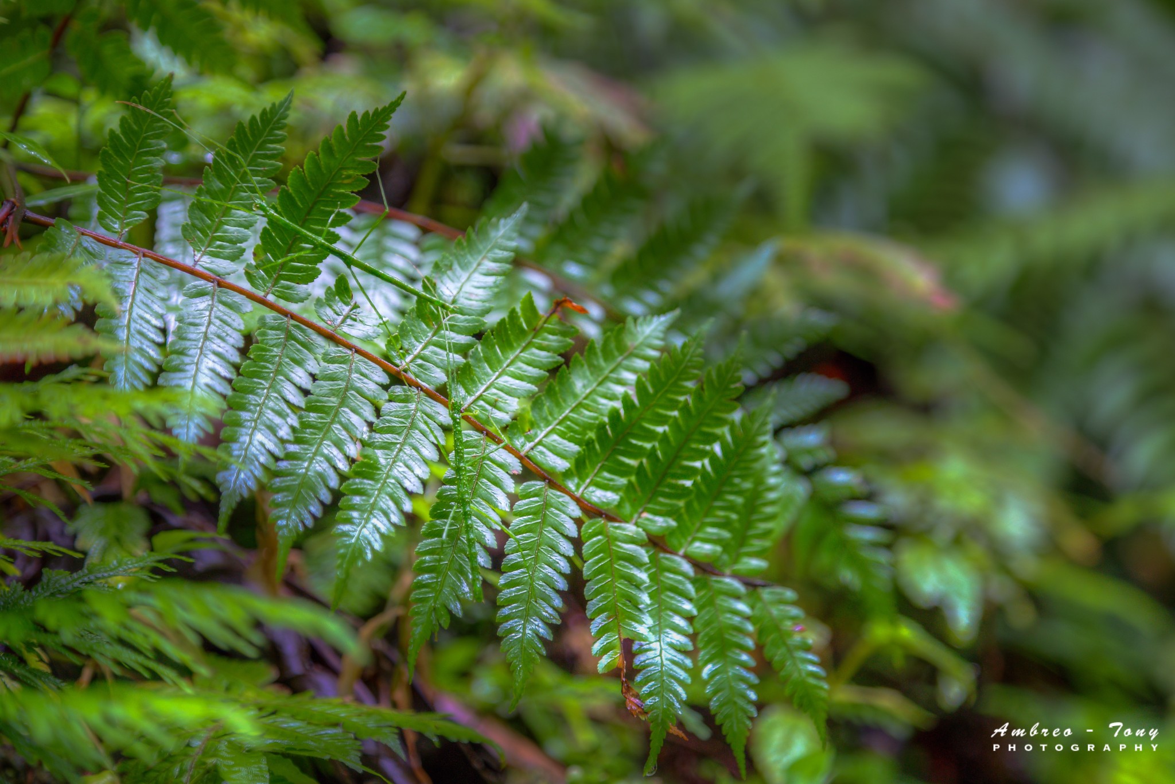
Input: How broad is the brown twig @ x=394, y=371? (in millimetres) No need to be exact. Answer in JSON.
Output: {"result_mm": 4}
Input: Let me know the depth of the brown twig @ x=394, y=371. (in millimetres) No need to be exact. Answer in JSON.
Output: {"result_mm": 357}
